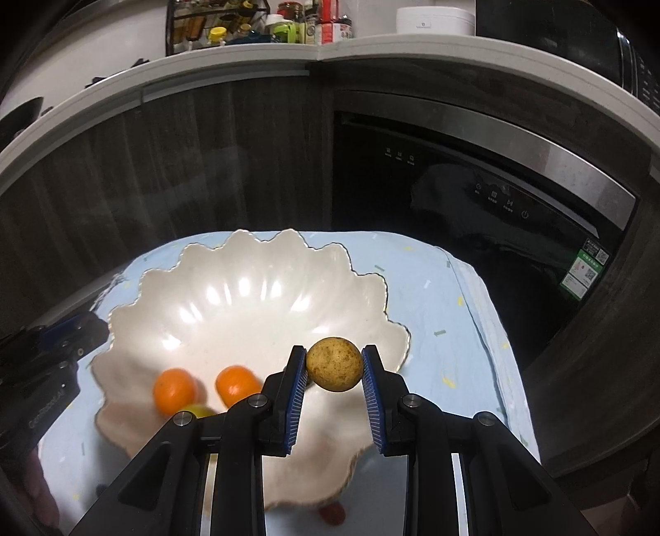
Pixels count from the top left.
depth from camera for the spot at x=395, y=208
49cm
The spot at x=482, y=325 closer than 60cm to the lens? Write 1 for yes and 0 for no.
1
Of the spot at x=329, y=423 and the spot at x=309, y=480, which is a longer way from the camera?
the spot at x=329, y=423
